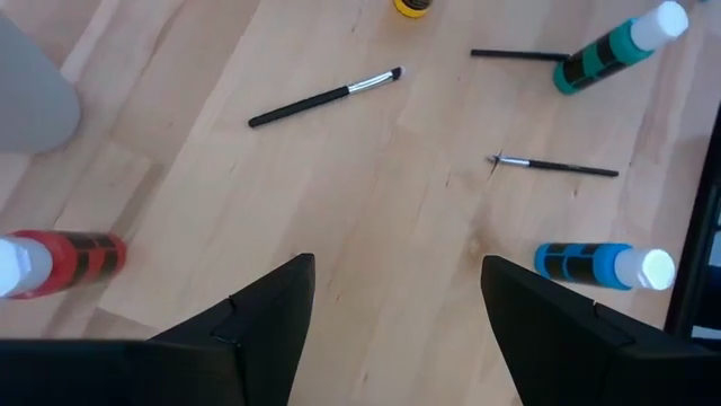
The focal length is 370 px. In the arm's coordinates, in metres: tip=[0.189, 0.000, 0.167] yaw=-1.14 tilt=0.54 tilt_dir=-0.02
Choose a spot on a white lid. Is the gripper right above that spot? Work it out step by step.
White lid: pixel (644, 265)
Where the gripper would land: (318, 261)
Error right in the image: about 0.201 m
Error up in the image: about -0.002 m
Image right, in the arm's axes = (cos(yaw), sin(yaw)) = (cos(-1.14), sin(-1.14)) = (0.418, -0.909)
Image up, in the arm's axes = (-sin(yaw), cos(yaw)) = (0.909, 0.418)
Move = error right * image right + error up * image up = 0.201 * (0.418, -0.909) + (-0.002) * (0.909, 0.418) = (0.082, -0.184) m
Goal = tip + move = (0.189, 0.000) + (0.082, -0.184) = (0.271, -0.184) m
Length of the move = sqrt(0.082^2 + (-0.184)^2) = 0.201 m
Lined up (within 0.02 m)? 0.201 >= 0.02, so no
